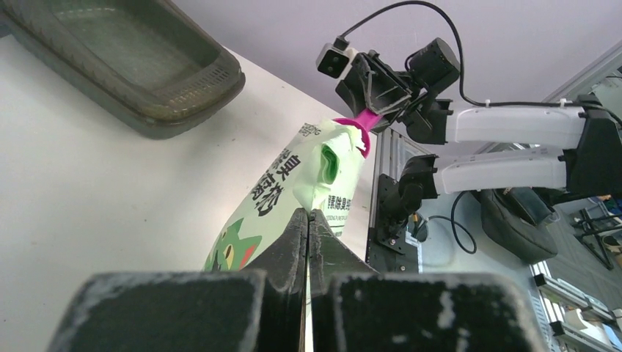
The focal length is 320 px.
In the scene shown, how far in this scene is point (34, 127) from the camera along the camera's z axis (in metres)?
0.444

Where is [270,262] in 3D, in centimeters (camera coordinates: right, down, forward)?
(-1.1, 2.3, 8.4)

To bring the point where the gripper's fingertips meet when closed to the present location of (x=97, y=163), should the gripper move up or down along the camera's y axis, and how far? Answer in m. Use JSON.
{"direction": "up", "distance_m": 0.038}

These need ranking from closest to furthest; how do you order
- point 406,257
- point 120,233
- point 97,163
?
1. point 120,233
2. point 97,163
3. point 406,257

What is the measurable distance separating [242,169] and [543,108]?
0.493 meters

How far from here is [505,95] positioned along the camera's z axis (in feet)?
2.601

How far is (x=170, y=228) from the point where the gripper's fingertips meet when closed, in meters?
0.366

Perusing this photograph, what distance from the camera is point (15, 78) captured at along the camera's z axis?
474mm

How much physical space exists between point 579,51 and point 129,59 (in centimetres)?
95.3

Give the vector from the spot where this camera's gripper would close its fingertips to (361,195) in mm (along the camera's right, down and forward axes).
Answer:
(109, 22, 540)

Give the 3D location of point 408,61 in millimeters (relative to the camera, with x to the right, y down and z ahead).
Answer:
(154, -185, 502)

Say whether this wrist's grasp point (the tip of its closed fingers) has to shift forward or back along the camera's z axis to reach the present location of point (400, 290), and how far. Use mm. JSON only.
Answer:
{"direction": "back", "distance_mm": 116}

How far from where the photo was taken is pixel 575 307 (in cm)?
80.9

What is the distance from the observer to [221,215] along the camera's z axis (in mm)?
500

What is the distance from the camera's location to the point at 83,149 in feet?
1.501

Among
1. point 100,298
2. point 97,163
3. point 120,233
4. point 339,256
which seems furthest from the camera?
point 97,163

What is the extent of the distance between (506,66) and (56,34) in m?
0.885

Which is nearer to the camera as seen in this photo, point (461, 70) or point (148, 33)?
point (461, 70)

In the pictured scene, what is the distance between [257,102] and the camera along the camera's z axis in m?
0.709

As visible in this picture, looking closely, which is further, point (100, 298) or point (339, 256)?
point (339, 256)

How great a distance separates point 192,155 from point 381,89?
1.084 ft

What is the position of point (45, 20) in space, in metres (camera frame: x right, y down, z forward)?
(-0.380, -0.223, 0.446)

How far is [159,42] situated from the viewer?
0.653 meters

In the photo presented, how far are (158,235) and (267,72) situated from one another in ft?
1.660

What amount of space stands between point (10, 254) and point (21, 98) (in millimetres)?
247

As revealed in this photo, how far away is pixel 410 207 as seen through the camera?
0.617m

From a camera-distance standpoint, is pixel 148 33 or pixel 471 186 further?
pixel 148 33
